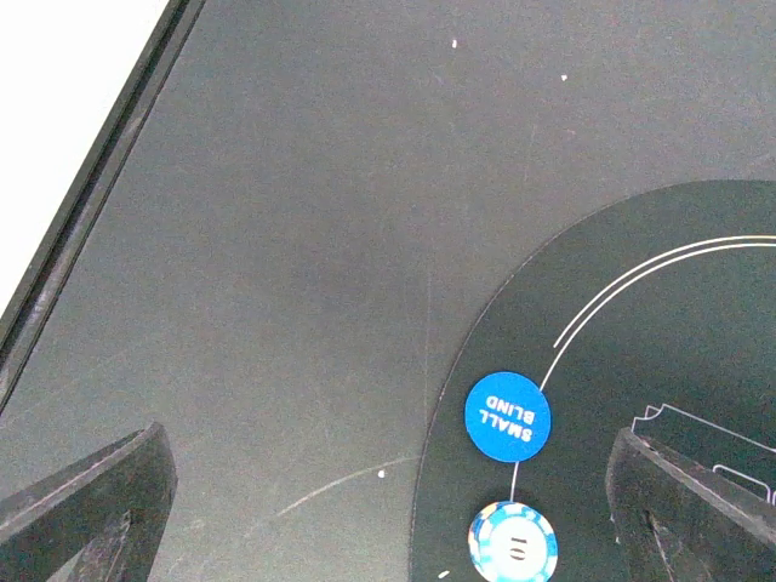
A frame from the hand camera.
end effector tip to the blue disc located at (507,418) distance: 0.18 metres.
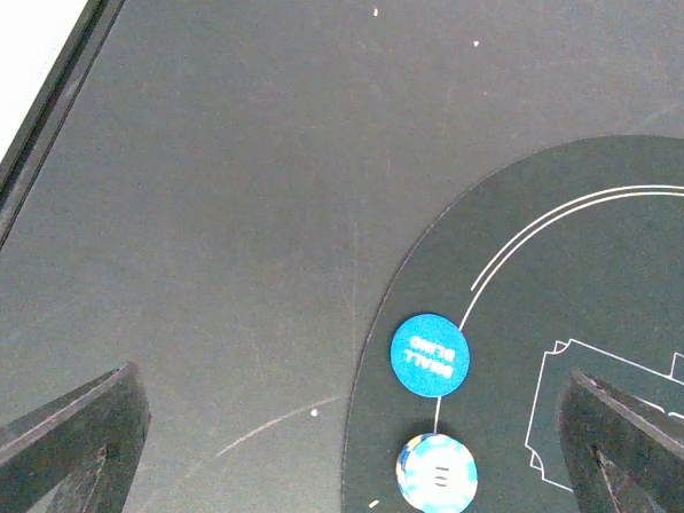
end effector tip to the blue disc located at (430,349) distance: 0.18 metres.
